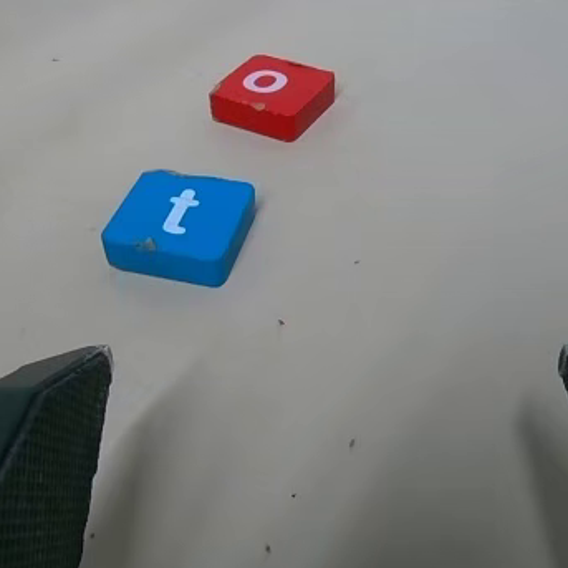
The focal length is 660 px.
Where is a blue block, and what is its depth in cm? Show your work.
Pixel: (179, 226)
Endpoints: (117, 213), (244, 237)
Size in the image = √((244 − 117)² + (237 − 213)²) = 129 px
True size ≈ 3.1 cm
Depth = focal length × true size / size in the image = 660 × 3.1 / 129 = 15.9 cm
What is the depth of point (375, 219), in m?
0.164
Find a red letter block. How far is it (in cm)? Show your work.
Pixel: (272, 98)
Endpoints: (221, 83), (323, 110)
Size in the image = √((323 − 221)² + (110 − 83)²) = 106 px
True size ≈ 3.3 cm
Depth = focal length × true size / size in the image = 660 × 3.3 / 106 = 20.5 cm
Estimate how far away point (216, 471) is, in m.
0.117
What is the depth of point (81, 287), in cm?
15.2
